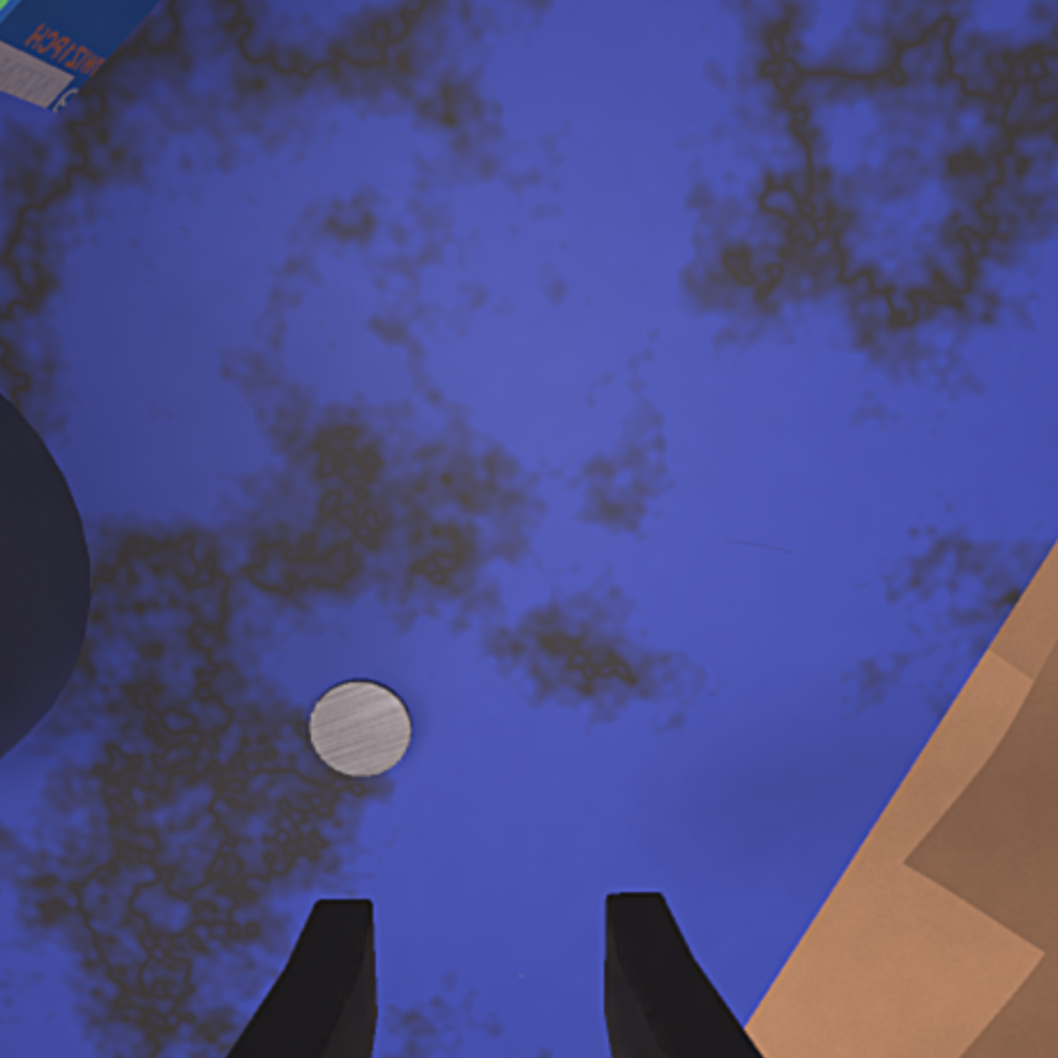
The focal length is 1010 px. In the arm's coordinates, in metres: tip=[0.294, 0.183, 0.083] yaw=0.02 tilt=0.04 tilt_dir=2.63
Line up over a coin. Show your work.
Coin: pixel (360, 727)
Going straight down, the gripper lands at: (495, 823)
Gap right in the picture ≈ -0.027 m
Gap up in the picture ≈ 0.023 m
Picture right, in the arm's axes = (cos(yaw), sin(yaw)) = (cos(0.02), sin(0.02)) = (1.000, 0.020)
Picture up, in the arm's axes = (-sin(yaw), cos(yaw)) = (-0.020, 1.000)
Move = gap right × picture right + gap up × picture up = -0.027 × (1.000, 0.020) + 0.023 × (-0.020, 1.000) = (-0.027, 0.022) m
New position = tip + move = (0.294, 0.183) + (-0.027, 0.022) = (0.267, 0.205) m
Length of the move = √((-0.027)² + 0.022²) = 0.035 m
Lined up before moving (within 0.02 m)? 0.035 ≥ 0.02, so no
